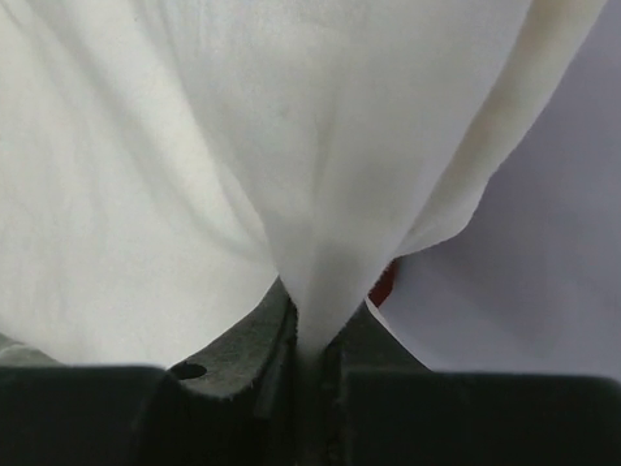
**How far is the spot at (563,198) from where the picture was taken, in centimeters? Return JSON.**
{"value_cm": 25.7}

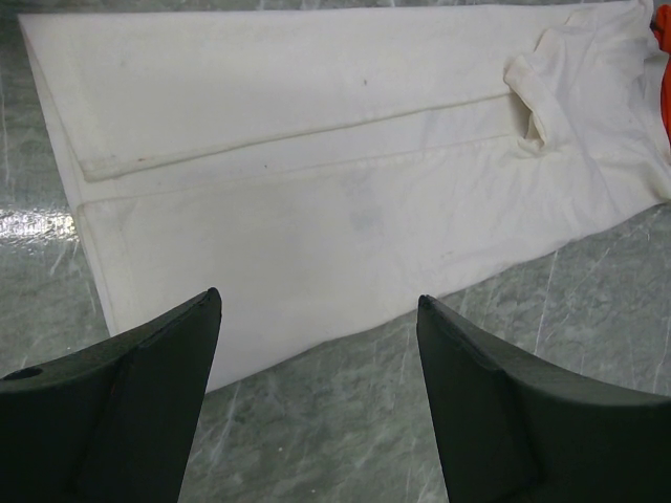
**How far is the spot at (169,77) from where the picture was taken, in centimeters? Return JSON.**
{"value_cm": 27.9}

